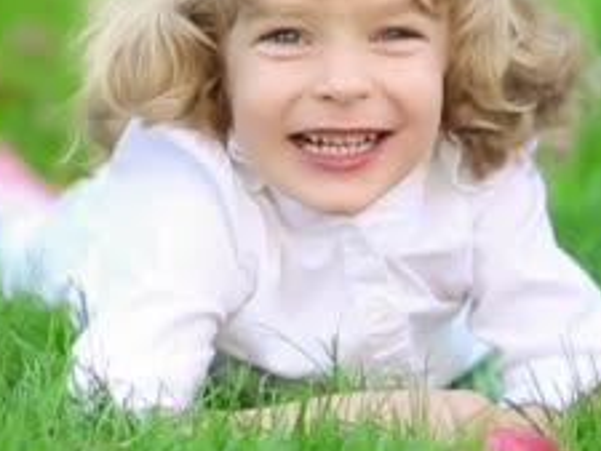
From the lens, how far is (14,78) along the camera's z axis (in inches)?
207

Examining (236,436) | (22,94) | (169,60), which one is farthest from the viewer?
(22,94)

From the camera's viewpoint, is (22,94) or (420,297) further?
(22,94)

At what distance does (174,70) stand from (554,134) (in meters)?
0.67

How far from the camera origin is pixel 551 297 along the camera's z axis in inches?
110

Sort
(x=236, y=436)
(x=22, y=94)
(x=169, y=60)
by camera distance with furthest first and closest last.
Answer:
(x=22, y=94), (x=169, y=60), (x=236, y=436)

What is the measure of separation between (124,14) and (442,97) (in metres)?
0.49

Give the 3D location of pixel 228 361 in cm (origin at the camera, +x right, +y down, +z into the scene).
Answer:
(-11, 20, 281)

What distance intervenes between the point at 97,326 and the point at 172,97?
0.36 m

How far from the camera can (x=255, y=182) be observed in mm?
2716

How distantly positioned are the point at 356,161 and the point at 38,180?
5.51 feet

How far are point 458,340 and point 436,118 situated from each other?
1.70 feet

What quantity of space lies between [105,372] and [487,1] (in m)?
0.76

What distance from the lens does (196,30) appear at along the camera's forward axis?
270cm

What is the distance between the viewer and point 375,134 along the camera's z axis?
265cm

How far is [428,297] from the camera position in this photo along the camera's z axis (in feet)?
9.33

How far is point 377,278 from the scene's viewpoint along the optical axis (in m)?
2.77

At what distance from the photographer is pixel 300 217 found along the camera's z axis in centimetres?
275

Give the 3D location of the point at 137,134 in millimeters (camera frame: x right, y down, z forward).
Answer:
(-241, -135, 2845)

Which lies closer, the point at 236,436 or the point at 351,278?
the point at 236,436

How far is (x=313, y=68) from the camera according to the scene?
2562 millimetres

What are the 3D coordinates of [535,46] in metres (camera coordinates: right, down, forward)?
(0.36, -0.28, 2.92)

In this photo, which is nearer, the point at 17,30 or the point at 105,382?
the point at 105,382
